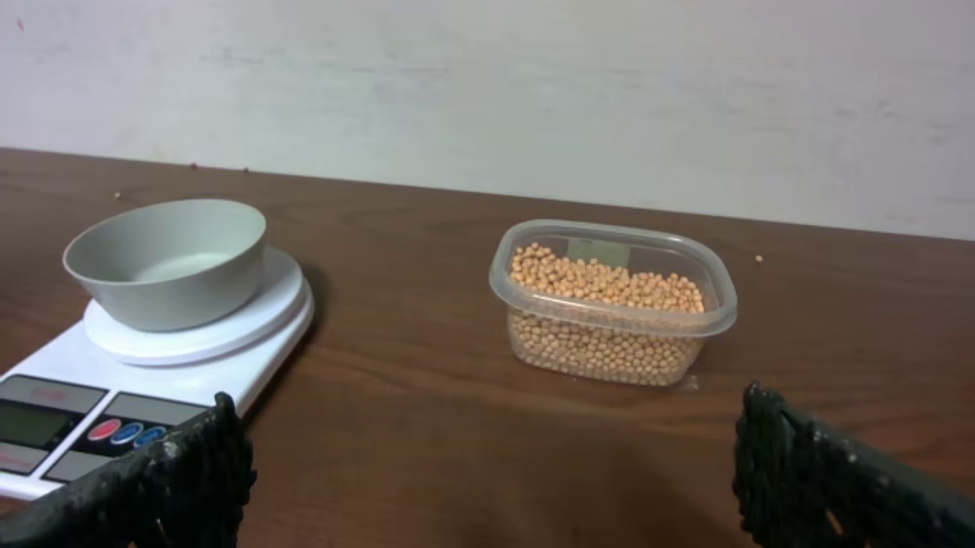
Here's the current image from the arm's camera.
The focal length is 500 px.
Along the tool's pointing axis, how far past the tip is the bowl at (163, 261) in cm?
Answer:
26.6 cm from the fingertips.
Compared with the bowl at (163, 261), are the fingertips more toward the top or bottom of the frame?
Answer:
The fingertips are nearer the bottom of the frame than the bowl at (163, 261).
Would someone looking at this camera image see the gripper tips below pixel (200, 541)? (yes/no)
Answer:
No.
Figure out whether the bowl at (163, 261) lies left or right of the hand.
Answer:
My answer: left.
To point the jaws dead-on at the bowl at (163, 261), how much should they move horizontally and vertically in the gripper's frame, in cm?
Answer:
It's 24.2 cm left and 7.5 cm down.
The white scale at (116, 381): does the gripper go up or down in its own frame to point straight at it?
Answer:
It's down in the gripper's frame.
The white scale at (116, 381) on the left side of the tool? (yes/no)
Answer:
yes
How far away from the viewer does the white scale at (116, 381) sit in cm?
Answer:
29.6 cm.
